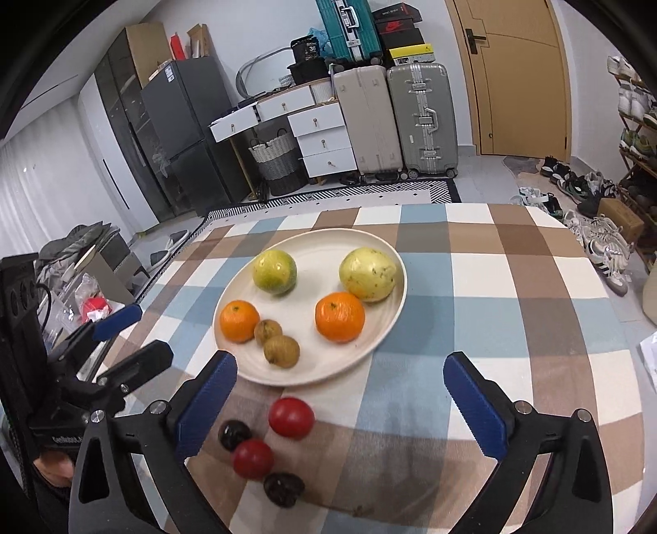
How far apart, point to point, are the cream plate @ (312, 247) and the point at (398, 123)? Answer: About 131.0 centimetres.
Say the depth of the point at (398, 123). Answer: Depth: 120.6 centimetres.
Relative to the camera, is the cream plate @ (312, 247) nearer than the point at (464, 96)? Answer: yes
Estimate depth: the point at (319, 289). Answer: Roughly 26.3 centimetres from the viewpoint.
